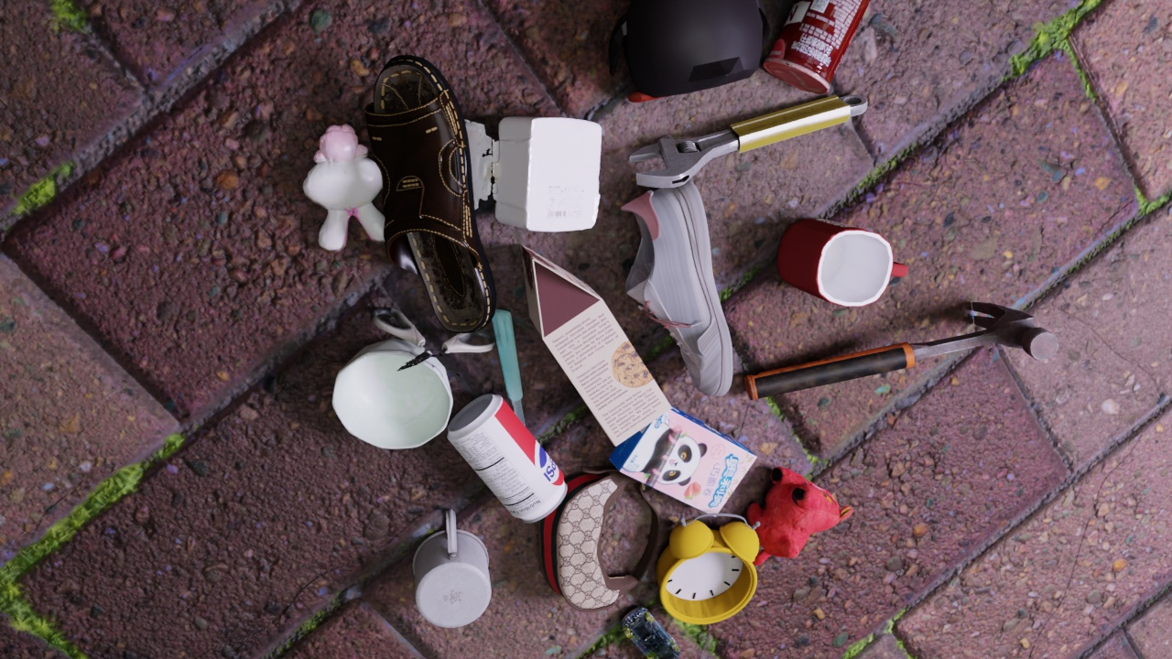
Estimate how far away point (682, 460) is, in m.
0.919
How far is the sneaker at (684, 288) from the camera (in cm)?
86.7
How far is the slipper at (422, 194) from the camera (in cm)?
77.8
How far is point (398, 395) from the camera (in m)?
0.816
